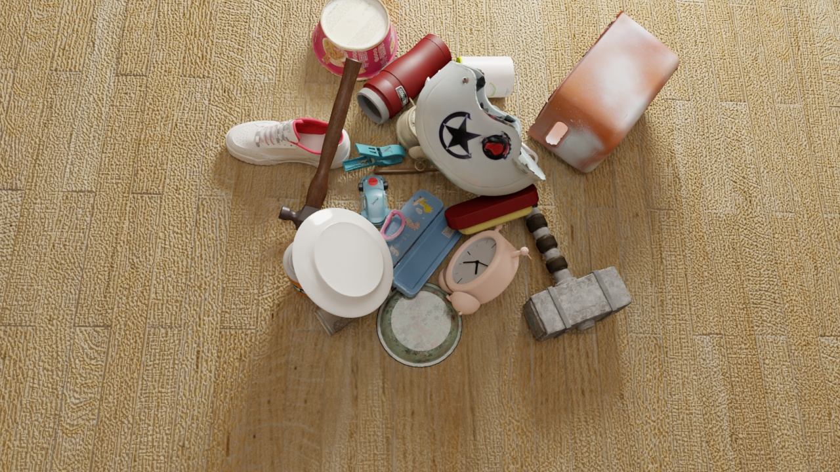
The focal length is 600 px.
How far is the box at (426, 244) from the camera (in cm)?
110.9
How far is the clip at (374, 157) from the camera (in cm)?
115.8
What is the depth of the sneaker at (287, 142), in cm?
112.8
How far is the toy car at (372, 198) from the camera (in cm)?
114.8
